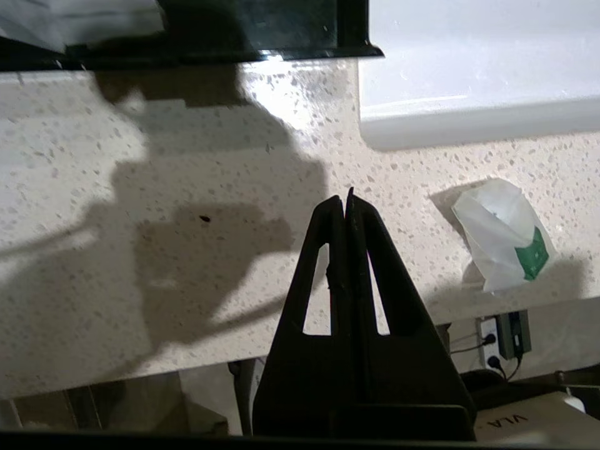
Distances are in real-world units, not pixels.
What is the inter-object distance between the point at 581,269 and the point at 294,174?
0.229 metres

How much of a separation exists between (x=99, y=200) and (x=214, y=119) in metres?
0.078

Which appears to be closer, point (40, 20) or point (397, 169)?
point (40, 20)

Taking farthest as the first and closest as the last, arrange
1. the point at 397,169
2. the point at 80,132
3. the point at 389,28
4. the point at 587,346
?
the point at 587,346
the point at 389,28
the point at 397,169
the point at 80,132

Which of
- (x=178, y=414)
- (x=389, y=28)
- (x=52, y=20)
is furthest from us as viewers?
(x=178, y=414)

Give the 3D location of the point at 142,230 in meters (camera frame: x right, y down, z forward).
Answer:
(-0.091, 0.003, 0.238)

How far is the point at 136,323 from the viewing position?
0.254 meters

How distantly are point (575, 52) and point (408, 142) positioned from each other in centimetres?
26.8

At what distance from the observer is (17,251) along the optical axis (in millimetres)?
230

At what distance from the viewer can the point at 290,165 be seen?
0.790 feet

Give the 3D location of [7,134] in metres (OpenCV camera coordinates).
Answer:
(-0.151, -0.047, 0.213)

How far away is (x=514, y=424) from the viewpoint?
34.5 cm

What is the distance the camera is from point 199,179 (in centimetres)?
23.5

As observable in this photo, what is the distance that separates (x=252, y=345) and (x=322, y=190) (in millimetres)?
114

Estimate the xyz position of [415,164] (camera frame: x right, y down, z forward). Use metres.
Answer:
(0.072, -0.038, 0.252)

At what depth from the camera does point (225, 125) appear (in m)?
0.229

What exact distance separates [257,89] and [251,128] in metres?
0.022

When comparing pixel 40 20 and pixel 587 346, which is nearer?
pixel 40 20

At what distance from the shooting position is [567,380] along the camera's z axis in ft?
1.304

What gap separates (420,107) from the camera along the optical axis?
0.361 metres

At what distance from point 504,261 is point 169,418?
1.260 metres

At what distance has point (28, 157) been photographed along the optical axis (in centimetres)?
21.7

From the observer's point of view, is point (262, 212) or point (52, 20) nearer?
point (52, 20)
